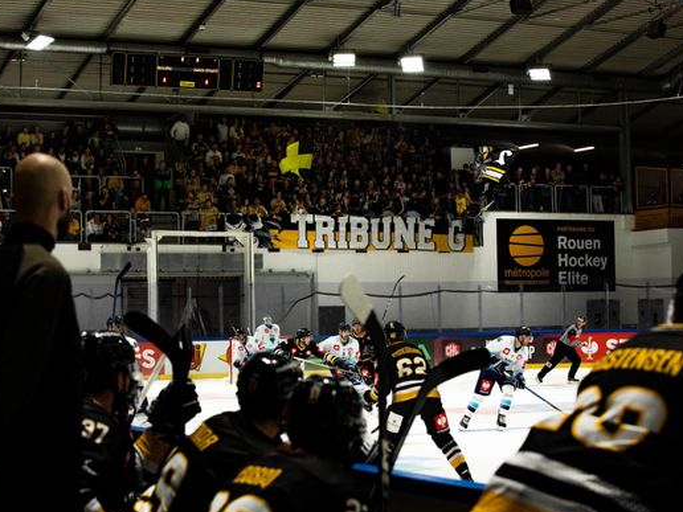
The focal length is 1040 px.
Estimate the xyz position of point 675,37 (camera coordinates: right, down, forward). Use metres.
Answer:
(8.19, -5.35, 25.53)

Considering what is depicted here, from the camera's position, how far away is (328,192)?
25.0 meters

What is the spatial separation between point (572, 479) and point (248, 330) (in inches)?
715

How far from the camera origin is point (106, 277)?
21.1m

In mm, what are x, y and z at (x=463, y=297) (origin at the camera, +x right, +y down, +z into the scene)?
(2634, 883, 22393)

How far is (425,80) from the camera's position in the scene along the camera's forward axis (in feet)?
88.0

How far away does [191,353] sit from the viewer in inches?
165

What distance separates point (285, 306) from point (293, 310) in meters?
0.19

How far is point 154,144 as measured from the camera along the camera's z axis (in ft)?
84.5

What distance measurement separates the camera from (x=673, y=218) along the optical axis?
27.6 meters

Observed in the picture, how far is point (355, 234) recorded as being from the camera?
81.3 ft

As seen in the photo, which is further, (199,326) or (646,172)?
(646,172)

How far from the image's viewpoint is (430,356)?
2154 cm

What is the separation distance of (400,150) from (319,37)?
4556 mm

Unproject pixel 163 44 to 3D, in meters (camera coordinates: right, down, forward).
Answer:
(-3.88, -4.61, 22.61)

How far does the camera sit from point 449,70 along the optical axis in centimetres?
2526

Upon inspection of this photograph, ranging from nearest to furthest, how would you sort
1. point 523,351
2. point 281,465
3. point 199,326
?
point 281,465, point 523,351, point 199,326

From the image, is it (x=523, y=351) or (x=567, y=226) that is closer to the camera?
(x=523, y=351)

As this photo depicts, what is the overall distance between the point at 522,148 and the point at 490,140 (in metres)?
0.93

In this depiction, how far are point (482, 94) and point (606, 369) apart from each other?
25.8 metres

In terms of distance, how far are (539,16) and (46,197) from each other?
2142 cm

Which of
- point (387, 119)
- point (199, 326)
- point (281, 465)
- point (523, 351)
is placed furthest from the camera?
point (387, 119)

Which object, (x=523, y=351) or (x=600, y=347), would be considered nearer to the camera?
(x=523, y=351)
